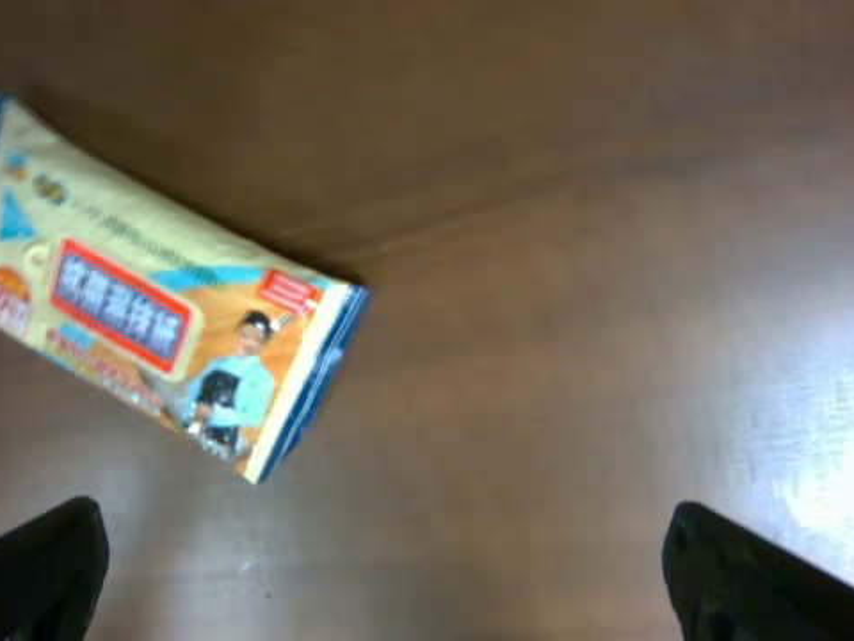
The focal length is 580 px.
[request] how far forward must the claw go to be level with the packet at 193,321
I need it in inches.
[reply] 8.0
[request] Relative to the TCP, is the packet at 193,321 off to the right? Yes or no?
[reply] no
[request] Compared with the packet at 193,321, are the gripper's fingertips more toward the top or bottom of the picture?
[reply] bottom
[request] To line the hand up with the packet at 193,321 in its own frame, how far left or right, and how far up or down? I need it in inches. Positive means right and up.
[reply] (-4.0, -2.2)
